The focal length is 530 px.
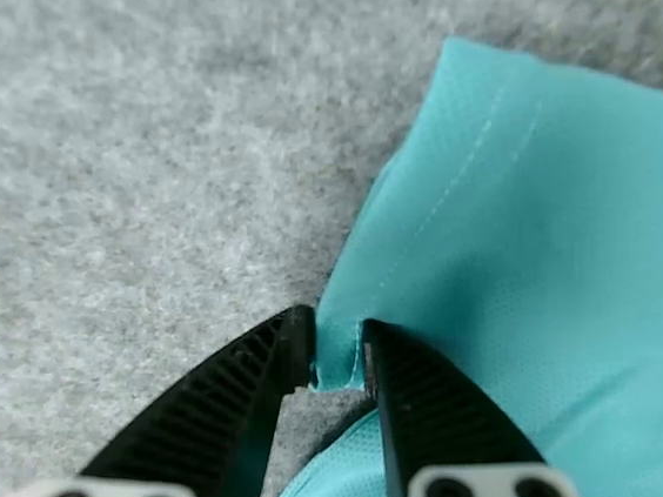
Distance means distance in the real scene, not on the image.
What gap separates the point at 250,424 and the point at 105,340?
59 mm

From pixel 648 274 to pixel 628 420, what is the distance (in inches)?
1.80

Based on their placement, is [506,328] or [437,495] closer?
[437,495]

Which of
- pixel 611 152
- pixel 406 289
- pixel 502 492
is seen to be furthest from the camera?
pixel 406 289

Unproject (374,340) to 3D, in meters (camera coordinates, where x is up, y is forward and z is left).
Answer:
(-0.020, 0.120, -0.010)

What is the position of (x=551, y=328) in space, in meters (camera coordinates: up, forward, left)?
(-0.021, 0.143, -0.058)

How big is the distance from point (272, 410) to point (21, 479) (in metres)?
0.110

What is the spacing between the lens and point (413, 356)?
0.365ft

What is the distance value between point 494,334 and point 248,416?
7.7 cm

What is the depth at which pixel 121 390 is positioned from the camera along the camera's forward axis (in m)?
0.146

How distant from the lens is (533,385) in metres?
0.150

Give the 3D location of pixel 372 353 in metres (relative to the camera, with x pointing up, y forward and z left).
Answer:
(-0.022, 0.115, -0.009)

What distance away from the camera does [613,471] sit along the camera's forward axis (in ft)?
0.518

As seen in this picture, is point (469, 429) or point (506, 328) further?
point (506, 328)

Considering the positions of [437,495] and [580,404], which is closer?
[437,495]

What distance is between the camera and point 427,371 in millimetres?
106

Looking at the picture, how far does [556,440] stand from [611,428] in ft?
0.050

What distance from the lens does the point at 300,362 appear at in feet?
0.408

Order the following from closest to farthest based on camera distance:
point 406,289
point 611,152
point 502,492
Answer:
point 502,492, point 611,152, point 406,289

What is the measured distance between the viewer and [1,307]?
5.09 inches

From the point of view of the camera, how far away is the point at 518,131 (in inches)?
4.67

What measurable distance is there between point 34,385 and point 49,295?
0.035 m

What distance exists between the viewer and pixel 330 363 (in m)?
0.139
